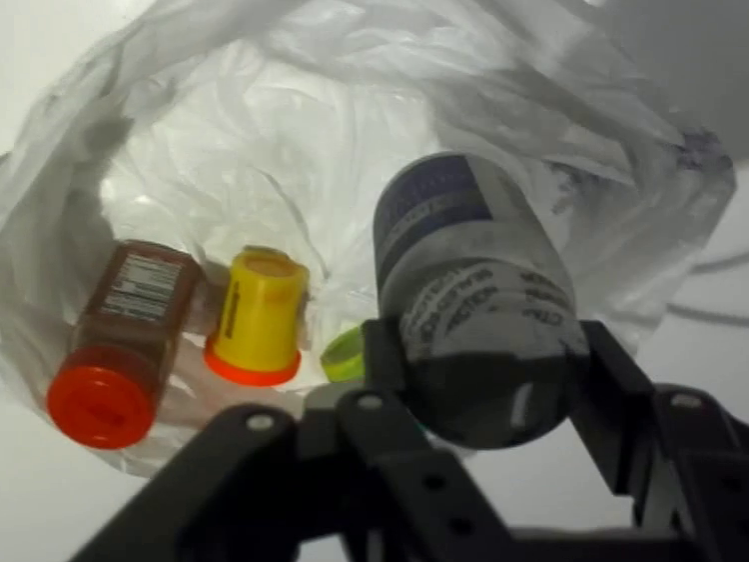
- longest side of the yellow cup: 70 millimetres
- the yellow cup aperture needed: 42 millimetres
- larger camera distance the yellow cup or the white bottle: The yellow cup
